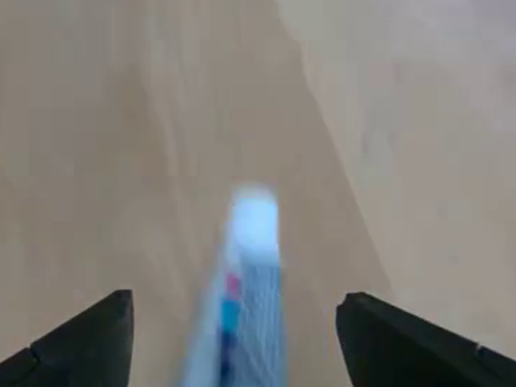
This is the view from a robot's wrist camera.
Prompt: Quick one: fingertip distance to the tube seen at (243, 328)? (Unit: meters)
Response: 0.037

